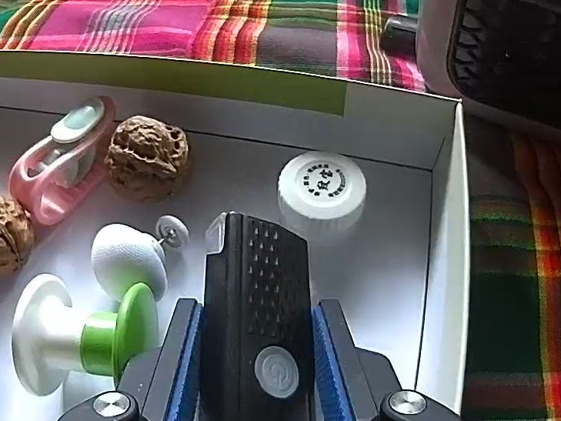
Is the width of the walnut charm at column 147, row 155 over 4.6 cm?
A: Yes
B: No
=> B
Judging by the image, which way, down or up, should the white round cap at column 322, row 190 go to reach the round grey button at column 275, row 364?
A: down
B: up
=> A
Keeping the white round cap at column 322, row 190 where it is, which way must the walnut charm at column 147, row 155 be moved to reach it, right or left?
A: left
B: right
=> B
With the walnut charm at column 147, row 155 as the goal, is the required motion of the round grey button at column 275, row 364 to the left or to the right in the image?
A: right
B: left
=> B
